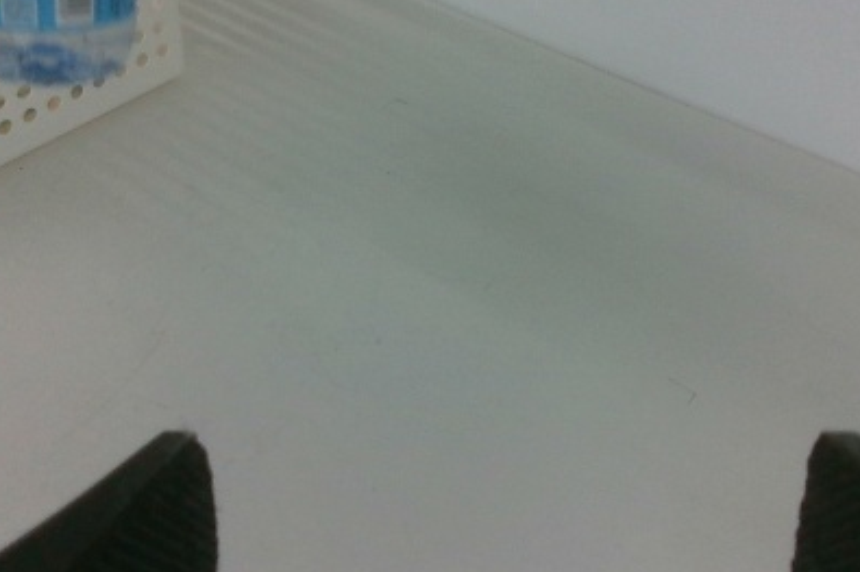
(1) Give me the in-plane correction for aiming the gripper at the bottle located at <46, 5>. Reply in plain English.
Solution: The horizontal and vertical correction to target the bottle located at <46, 5> is 13.8 cm to the left and 3.1 cm up.
(2) How far forward of the tool tip is the bottle located at <46, 5>, along the tool axis? Reply in plain English.
Solution: Along the gripper's pointing direction, the bottle located at <46, 5> lies ahead of the fingertips by 21.8 cm.
